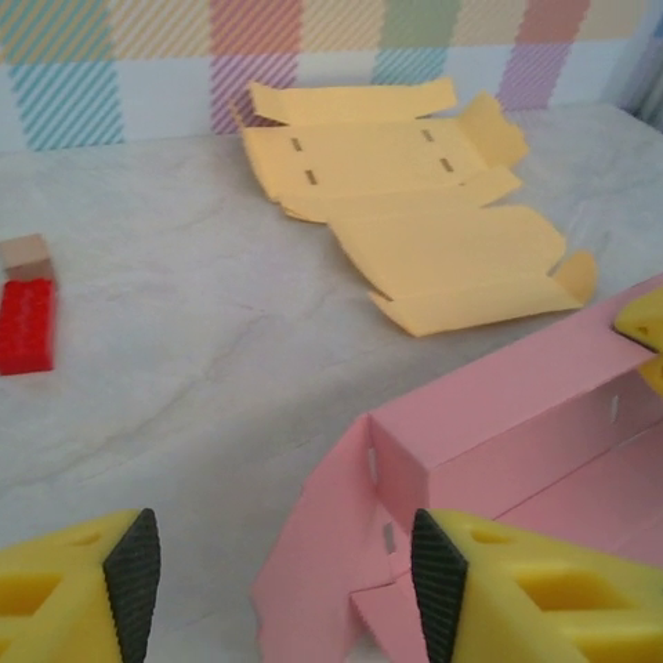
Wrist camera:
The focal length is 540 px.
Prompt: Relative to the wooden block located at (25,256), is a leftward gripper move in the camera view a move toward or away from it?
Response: toward

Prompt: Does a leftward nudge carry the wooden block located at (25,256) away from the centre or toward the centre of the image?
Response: away from the centre

